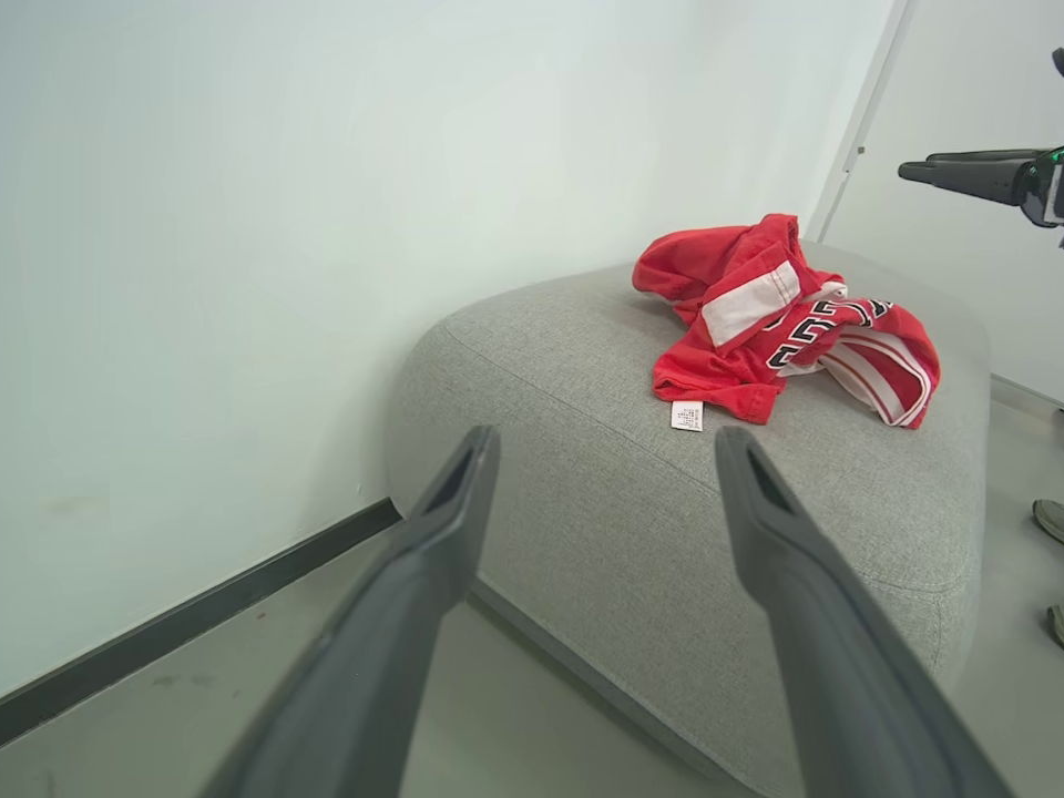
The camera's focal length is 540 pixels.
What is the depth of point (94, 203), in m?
0.310
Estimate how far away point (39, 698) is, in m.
0.406
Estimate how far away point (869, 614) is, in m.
0.072
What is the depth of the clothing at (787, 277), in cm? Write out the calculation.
Physical span: about 15.0 cm
Edge pixels: (784, 386), (790, 216)
Span in the image = sqrt((790 - 784)^2 + (386 - 216)^2) = 170 px
Distance from the camera = focal length * physical span / span in the image = 540 * 15.0 / 170 = 47.6 cm
